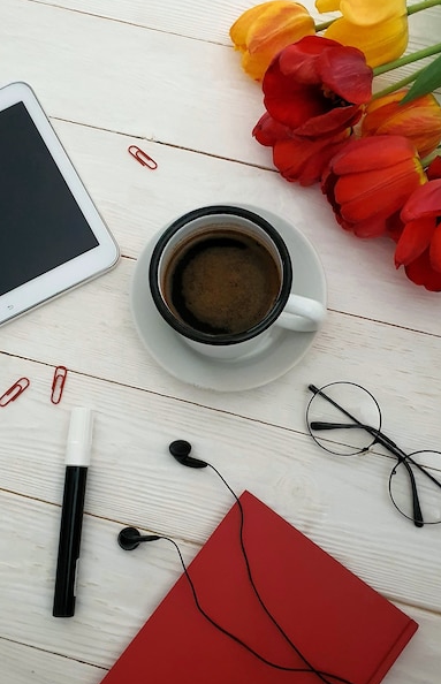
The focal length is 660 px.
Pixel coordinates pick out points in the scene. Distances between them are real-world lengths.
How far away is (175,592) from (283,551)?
12cm

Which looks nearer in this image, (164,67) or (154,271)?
(154,271)

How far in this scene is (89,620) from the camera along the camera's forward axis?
2.20ft

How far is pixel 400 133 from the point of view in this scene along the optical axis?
0.63 m

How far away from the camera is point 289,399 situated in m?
0.69

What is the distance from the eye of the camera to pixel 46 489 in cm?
69

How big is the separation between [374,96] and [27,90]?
38 centimetres

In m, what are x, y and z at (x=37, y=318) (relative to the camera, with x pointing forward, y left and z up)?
(0.71, 0.20, 0.03)

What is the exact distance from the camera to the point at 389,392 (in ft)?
2.27

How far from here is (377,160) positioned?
606 millimetres

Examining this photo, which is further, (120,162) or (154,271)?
(120,162)

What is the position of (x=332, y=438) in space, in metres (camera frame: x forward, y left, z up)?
(0.69, -0.12, -0.10)

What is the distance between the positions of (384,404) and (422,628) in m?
0.23

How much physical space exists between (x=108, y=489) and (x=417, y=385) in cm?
34

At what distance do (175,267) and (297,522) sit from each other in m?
0.29

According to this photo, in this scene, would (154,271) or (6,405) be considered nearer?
(154,271)

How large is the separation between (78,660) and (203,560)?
0.16 metres

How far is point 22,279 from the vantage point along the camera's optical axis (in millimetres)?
701

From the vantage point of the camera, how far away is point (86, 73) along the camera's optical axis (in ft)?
2.45

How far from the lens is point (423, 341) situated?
696 millimetres

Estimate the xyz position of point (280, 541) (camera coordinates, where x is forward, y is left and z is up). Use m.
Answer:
(0.67, -0.06, -0.20)
